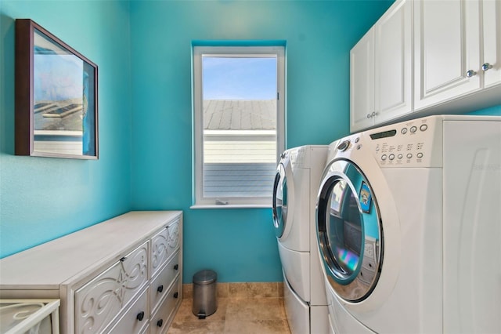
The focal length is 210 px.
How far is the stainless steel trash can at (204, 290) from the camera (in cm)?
167.3
